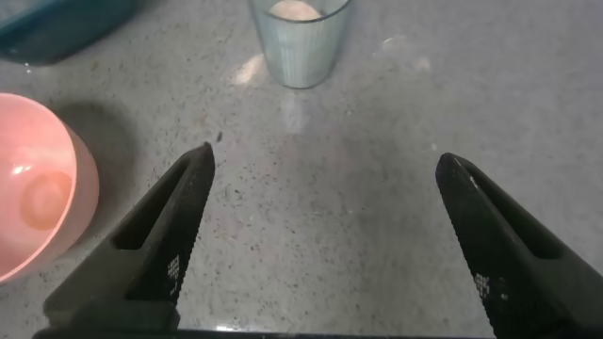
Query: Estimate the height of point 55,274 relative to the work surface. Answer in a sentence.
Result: Measured up from the work surface, point 55,274 is at 0.0 cm.
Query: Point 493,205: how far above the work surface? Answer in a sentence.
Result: Measured up from the work surface, point 493,205 is at 19.7 cm.
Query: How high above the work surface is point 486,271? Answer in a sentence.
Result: Relative to the work surface, the height of point 486,271 is 19.4 cm.
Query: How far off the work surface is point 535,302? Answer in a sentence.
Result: Measured up from the work surface, point 535,302 is at 21.2 cm.
